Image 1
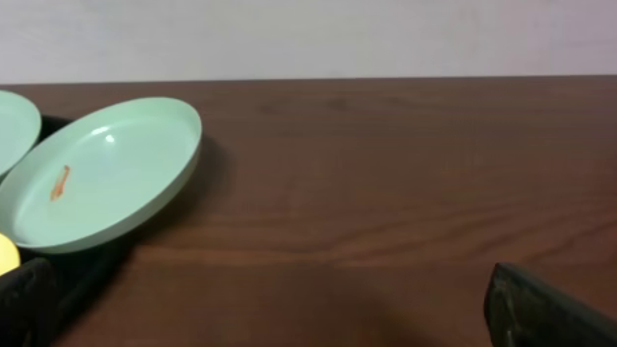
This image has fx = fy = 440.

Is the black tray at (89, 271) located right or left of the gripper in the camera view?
left

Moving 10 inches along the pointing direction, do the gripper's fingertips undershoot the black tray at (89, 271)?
No.

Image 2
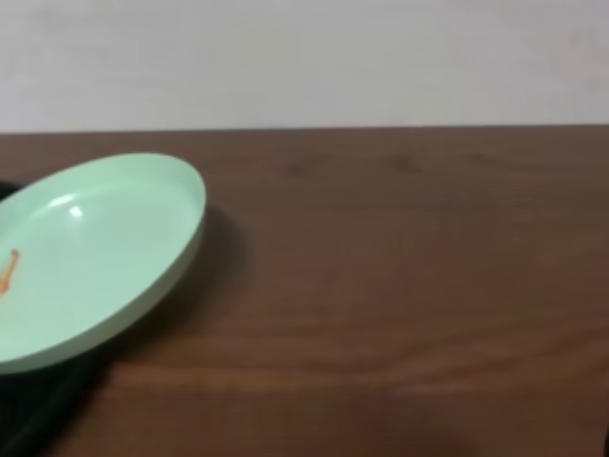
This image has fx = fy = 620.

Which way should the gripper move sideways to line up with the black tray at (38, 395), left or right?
left

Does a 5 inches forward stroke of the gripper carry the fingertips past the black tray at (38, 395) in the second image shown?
No.

